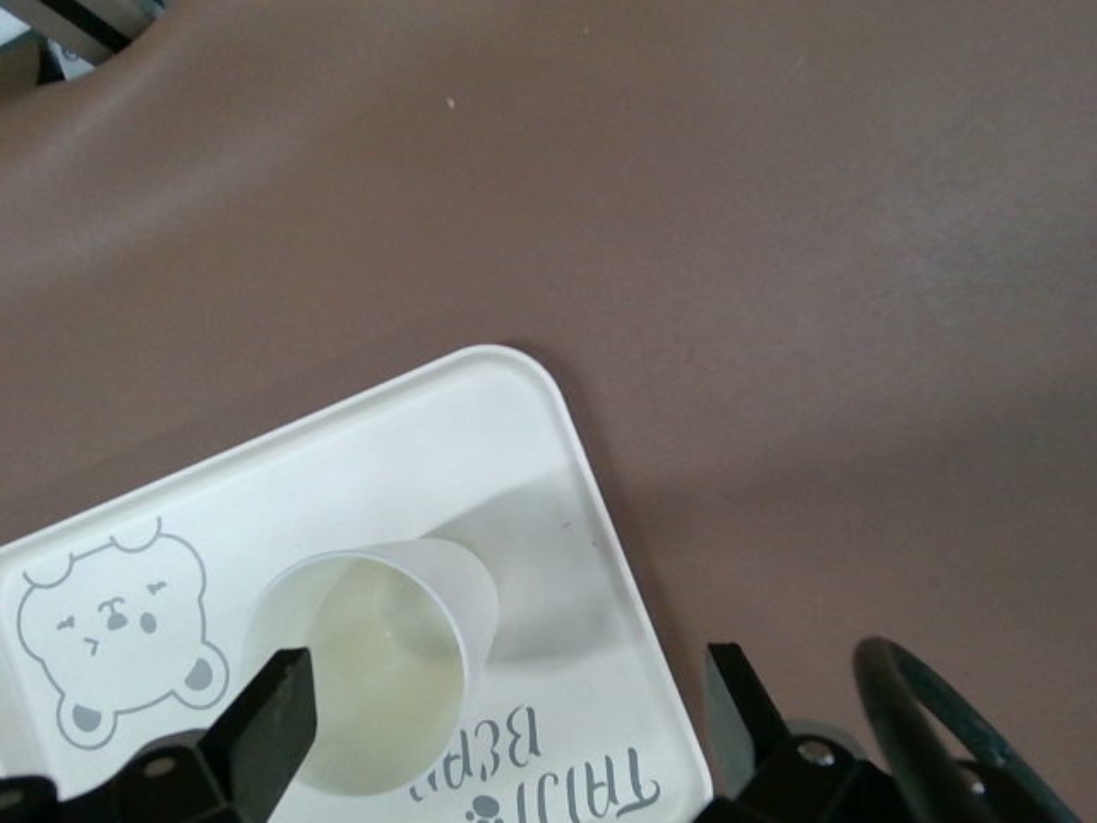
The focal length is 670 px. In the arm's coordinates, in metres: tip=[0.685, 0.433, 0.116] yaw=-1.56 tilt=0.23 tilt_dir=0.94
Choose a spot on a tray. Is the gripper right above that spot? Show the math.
Tray: at (463, 450)
Spot straight below the gripper: (574, 564)
Offset right in the picture ≈ -0.045 m
Offset up in the picture ≈ 0.047 m
Picture right, in the arm's axes = (cos(yaw), sin(yaw)) = (cos(-1.56), sin(-1.56)) = (0.011, -1.000)
Picture up, in the arm's axes = (-sin(yaw), cos(yaw)) = (1.000, 0.011)
Move = offset right × picture right + offset up × picture up = -0.045 × (0.011, -1.000) + 0.047 × (1.000, 0.011) = (0.047, 0.046) m
Target = tip + move = (0.685, 0.433) + (0.047, 0.046) = (0.732, 0.479) m
Length of the move = √(0.047² + 0.046²) = 0.066 m
Lined up (within 0.02 m)? 0.066 ≥ 0.02, so no
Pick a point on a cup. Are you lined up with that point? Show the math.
Cup: at (395, 618)
Spot straight below the gripper: (574, 564)
Offset right in the picture ≈ -0.077 m
Offset up in the picture ≈ -0.024 m
Picture right, in the arm's axes = (cos(yaw), sin(yaw)) = (cos(-1.56), sin(-1.56)) = (0.011, -1.000)
Picture up, in the arm's axes = (-sin(yaw), cos(yaw)) = (1.000, 0.011)
Move = offset right × picture right + offset up × picture up = -0.077 × (0.011, -1.000) + (-0.024) × (1.000, 0.011) = (-0.025, 0.077) m
Target = tip + move = (0.685, 0.433) + (-0.025, 0.077) = (0.660, 0.510) m
Length of the move = √((-0.025)² + 0.077²) = 0.081 m
Lined up (within 0.02 m)? 0.081 ≥ 0.02, so no
